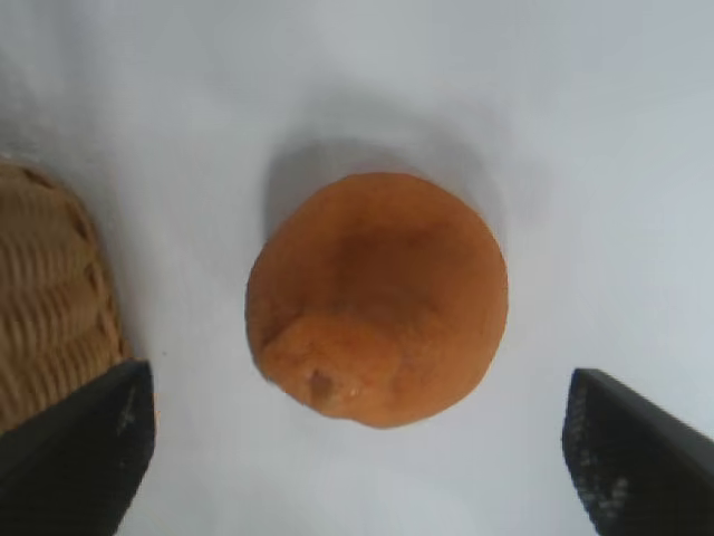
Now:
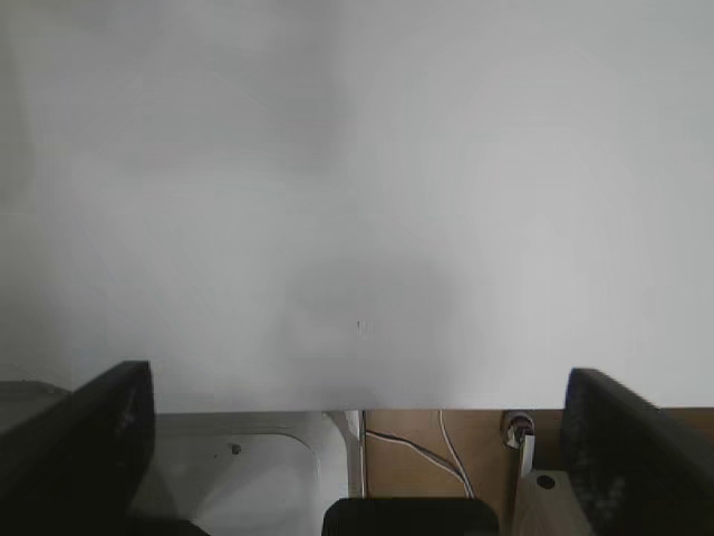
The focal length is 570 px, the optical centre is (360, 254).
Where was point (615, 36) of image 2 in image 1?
out of view
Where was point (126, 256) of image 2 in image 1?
out of view
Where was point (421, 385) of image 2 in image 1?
out of view
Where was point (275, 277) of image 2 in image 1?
out of view
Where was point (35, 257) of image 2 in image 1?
out of view
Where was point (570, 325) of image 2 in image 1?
out of view
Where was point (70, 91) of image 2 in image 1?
[256, 460]
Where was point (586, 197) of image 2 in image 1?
out of view
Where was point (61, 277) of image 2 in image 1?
out of view
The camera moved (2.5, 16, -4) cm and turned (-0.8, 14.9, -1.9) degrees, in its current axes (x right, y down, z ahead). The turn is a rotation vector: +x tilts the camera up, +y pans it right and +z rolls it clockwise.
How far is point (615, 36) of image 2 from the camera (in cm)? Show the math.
In image 1: out of view, so can't triangulate
Depth ≈ 26.1 cm
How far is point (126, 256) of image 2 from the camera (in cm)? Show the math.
In image 1: out of view, so can't triangulate
Depth ≈ 29.1 cm
